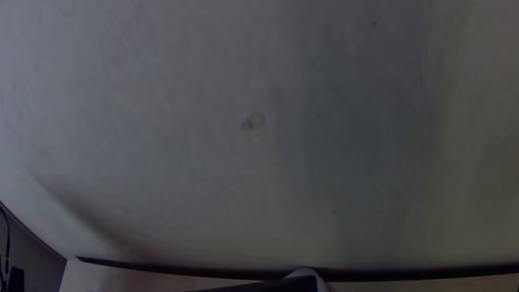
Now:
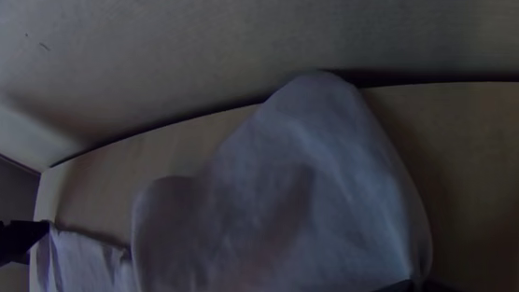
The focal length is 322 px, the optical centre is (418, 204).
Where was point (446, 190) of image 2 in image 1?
out of view
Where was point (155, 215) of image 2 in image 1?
out of view
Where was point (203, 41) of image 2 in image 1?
[246, 247]
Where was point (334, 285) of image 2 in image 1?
out of view
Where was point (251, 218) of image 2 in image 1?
out of view
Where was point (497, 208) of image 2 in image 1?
out of view
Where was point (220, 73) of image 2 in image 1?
[253, 260]
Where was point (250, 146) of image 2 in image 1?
out of view
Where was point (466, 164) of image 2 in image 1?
out of view
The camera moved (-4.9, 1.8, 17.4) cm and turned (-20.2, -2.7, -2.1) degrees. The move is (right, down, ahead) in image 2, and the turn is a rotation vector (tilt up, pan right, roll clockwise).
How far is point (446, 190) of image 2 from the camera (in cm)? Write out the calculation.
Match in image 1: out of view, so can't triangulate
Estimated depth ≈ 12.1 cm
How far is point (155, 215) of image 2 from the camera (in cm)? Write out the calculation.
Match in image 1: out of view, so can't triangulate
Estimated depth ≈ 11.6 cm
